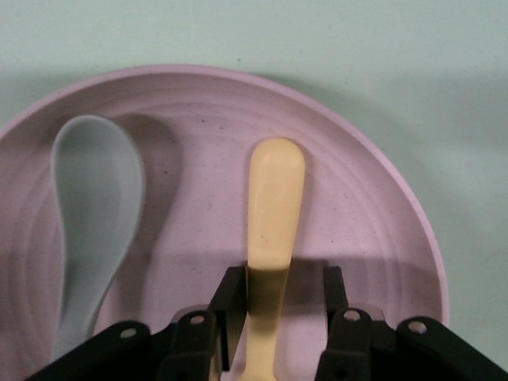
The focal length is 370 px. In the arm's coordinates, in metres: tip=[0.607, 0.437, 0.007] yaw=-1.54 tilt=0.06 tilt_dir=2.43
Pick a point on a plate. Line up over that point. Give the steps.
Plate: at (383, 207)
Spot straight below the gripper: (284, 286)
Gap right in the image: about 0.041 m
Gap up in the image: about 0.039 m
Image right, in the arm's axes = (cos(yaw), sin(yaw)) = (cos(-1.54), sin(-1.54)) = (0.031, -1.000)
Image up, in the arm's axes = (-sin(yaw), cos(yaw)) = (1.000, 0.031)
Move = gap right * image right + gap up * image up = 0.041 * (0.031, -1.000) + 0.039 * (1.000, 0.031) = (0.040, -0.040) m
Target = tip + move = (0.607, 0.437) + (0.040, -0.040) = (0.647, 0.397) m
Length of the move = sqrt(0.040^2 + (-0.040)^2) = 0.057 m
Already lined up (within 0.02 m)? 0.057 >= 0.02, so no
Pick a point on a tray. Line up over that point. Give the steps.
Tray: at (383, 13)
Spot straight below the gripper: (284, 286)
Gap right in the image: about 0.042 m
Gap up in the image: about 0.115 m
Image right, in the arm's axes = (cos(yaw), sin(yaw)) = (cos(-1.54), sin(-1.54)) = (0.031, -1.000)
Image up, in the arm's axes = (-sin(yaw), cos(yaw)) = (1.000, 0.031)
Move = gap right * image right + gap up * image up = 0.042 * (0.031, -1.000) + 0.115 * (1.000, 0.031) = (0.116, -0.038) m
Target = tip + move = (0.607, 0.437) + (0.116, -0.038) = (0.723, 0.399) m
Length of the move = sqrt(0.116^2 + (-0.038)^2) = 0.122 m
Already lined up (within 0.02 m)? 0.122 >= 0.02, so no
